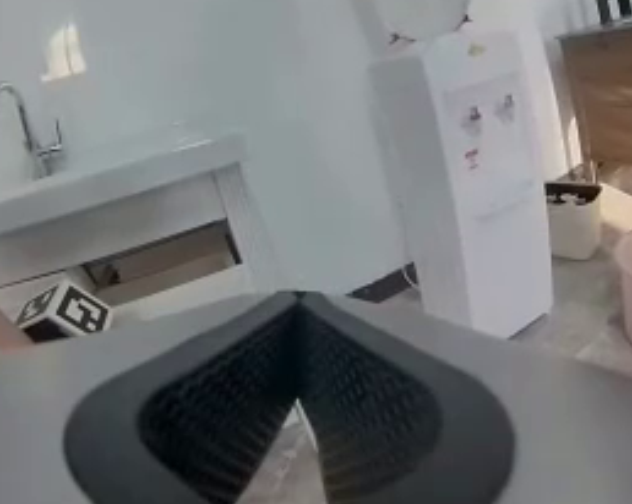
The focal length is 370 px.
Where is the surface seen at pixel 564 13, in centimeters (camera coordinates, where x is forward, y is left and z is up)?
(128.7, -121.4, 102.2)

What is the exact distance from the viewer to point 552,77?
1.37 metres

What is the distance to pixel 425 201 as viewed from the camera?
95.3 centimetres

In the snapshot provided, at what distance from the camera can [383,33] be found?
1.05 m

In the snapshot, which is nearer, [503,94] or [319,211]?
[503,94]

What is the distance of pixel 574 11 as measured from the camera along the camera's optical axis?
130.6cm

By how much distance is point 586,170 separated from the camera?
1425 mm

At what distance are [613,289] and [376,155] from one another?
885 mm

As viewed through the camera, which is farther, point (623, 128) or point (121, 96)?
point (623, 128)

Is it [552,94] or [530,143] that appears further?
[552,94]

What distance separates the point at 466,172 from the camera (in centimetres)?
80.8

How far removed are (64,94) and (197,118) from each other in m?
0.39

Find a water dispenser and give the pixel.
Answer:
(454, 133)

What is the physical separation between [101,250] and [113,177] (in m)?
0.14

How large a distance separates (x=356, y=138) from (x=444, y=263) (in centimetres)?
48.0

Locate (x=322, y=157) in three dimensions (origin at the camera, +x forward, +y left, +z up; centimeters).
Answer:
(113.9, -2.0, 29.2)

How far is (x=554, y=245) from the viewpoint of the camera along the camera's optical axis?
1.26m

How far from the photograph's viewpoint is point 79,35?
784mm
